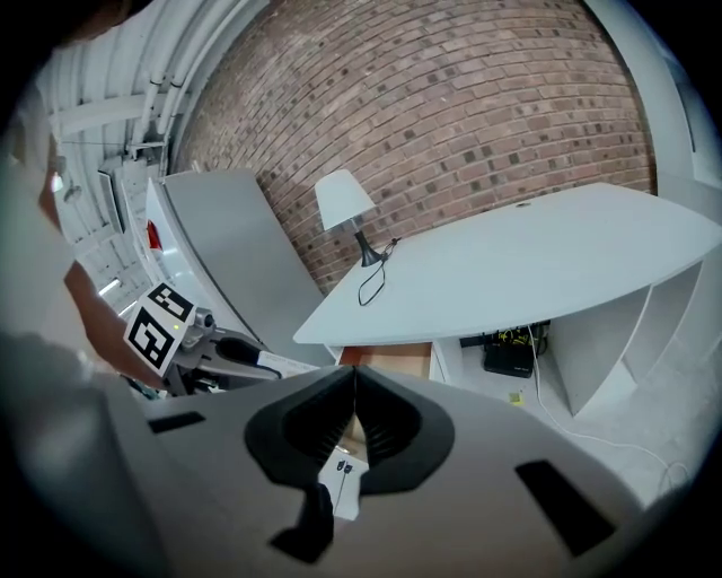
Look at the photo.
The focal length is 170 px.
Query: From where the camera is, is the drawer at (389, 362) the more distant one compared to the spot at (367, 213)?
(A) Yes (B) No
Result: B
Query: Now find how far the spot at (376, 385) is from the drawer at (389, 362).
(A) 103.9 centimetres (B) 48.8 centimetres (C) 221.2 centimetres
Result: B
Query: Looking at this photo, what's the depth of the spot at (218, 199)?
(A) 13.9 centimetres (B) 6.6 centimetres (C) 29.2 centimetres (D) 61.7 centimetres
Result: D
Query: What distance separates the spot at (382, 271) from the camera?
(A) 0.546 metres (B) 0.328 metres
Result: A
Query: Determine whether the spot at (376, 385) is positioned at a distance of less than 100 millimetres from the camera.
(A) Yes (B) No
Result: A
